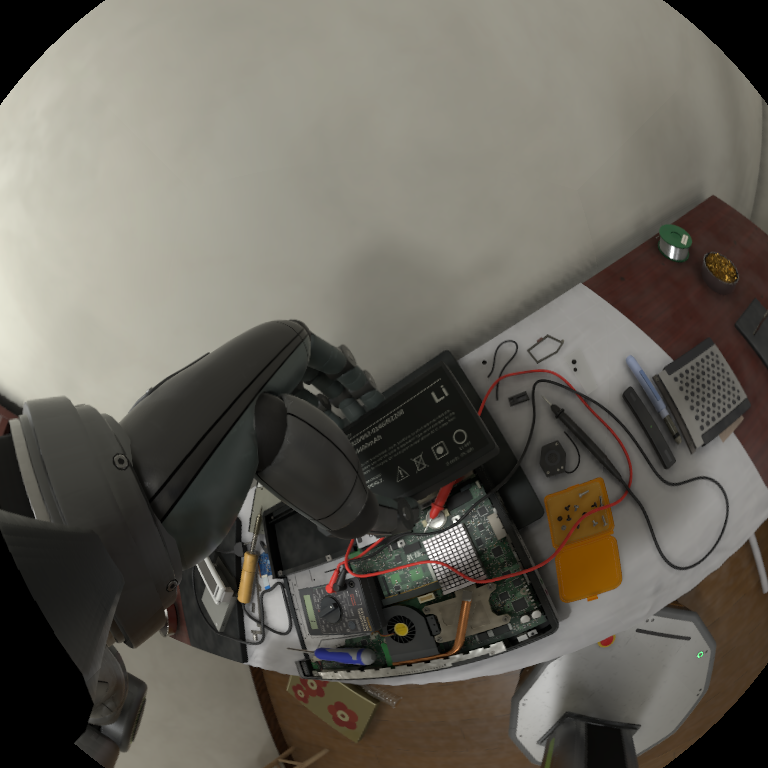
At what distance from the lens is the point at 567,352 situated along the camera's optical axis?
0.926 feet

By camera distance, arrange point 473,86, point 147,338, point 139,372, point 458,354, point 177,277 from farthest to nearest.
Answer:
point 458,354 → point 139,372 → point 147,338 → point 177,277 → point 473,86

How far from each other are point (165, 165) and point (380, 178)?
17.8cm

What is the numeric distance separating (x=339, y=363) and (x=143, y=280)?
0.216 m

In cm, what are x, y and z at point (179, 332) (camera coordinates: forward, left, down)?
(24.6, 21.6, -5.4)

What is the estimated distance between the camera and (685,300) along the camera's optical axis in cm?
20.3

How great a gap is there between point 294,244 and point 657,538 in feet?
1.407

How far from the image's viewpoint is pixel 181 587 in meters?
0.462

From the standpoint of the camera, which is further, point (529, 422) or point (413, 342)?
point (413, 342)

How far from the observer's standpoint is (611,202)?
0.765 feet

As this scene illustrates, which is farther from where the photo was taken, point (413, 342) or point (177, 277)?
point (413, 342)

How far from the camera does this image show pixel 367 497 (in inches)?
4.35

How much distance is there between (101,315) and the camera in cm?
19.1

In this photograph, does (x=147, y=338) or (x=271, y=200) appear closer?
(x=271, y=200)

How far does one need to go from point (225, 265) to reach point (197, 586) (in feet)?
2.164

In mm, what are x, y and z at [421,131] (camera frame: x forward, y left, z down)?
(165, -30, -203)

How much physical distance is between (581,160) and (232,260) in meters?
0.376

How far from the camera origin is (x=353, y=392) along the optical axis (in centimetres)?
21.1

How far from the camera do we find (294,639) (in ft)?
0.948

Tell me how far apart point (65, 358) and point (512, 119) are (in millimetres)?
558

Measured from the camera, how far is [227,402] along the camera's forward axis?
0.230ft

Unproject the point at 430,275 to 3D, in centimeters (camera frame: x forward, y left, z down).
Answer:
(28.2, -4.9, -11.3)

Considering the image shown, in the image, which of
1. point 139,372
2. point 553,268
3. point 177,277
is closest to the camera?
point 177,277
